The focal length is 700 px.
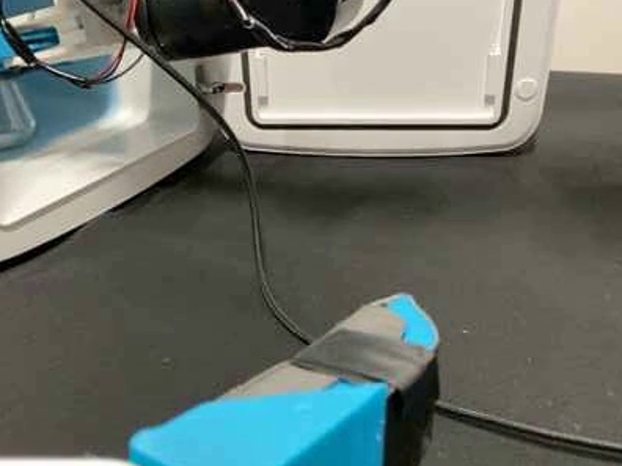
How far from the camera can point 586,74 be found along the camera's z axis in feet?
2.40

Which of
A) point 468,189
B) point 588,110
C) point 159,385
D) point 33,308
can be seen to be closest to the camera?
point 159,385

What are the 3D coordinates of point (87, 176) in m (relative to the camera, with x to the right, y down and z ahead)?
(-0.159, -0.040, 0.496)

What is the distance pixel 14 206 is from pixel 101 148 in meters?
0.11

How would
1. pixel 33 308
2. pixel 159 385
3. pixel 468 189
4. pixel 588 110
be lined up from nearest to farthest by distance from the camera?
pixel 159 385
pixel 33 308
pixel 468 189
pixel 588 110

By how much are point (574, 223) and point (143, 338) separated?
0.28 m

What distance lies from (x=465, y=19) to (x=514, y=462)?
348 millimetres

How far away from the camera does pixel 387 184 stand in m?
0.53

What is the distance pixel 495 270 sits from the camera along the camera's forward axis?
0.41 meters

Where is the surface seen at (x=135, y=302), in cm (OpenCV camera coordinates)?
(-9.9, 3.9, 39.5)

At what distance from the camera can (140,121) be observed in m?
0.59

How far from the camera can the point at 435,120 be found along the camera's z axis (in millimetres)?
557

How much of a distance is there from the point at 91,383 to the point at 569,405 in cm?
21.7

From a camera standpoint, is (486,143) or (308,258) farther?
(486,143)

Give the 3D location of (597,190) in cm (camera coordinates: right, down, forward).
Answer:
(20.0, -2.9, 49.8)

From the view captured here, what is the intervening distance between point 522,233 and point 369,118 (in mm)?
171

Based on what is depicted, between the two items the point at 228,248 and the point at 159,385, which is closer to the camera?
the point at 159,385

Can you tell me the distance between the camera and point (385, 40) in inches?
21.23

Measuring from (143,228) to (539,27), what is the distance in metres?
0.32

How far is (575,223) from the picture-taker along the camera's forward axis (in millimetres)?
457

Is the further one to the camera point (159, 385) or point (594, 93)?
point (594, 93)

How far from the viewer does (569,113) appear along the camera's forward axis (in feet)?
2.11

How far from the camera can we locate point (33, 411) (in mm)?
315
